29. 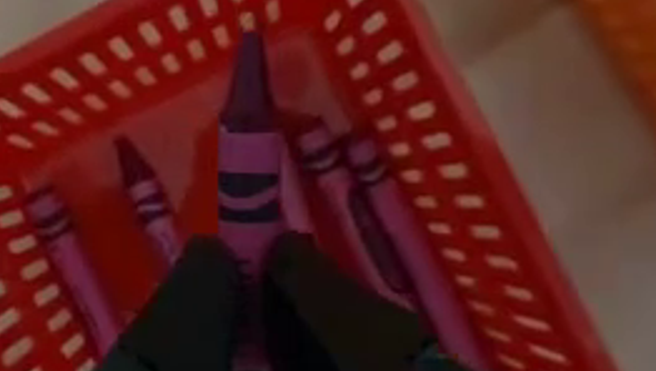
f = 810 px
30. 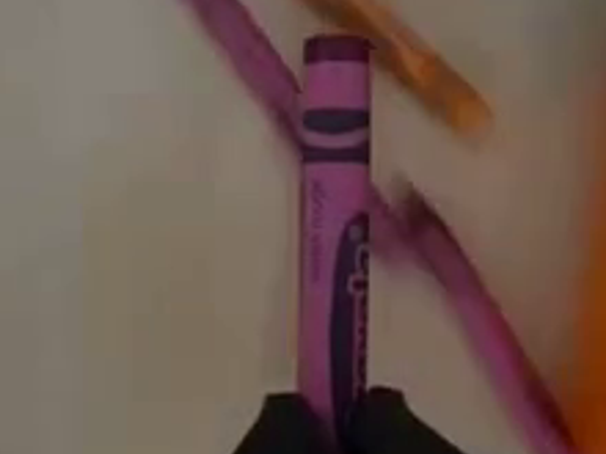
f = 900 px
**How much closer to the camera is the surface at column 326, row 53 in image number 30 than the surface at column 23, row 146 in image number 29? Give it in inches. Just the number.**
3.7

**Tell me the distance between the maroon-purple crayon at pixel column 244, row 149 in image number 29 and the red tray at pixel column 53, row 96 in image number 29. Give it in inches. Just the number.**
3.7

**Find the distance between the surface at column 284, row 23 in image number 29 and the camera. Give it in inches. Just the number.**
8.1

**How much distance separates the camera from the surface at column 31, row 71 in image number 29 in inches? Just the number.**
6.2

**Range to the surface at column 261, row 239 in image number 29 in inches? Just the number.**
3.9

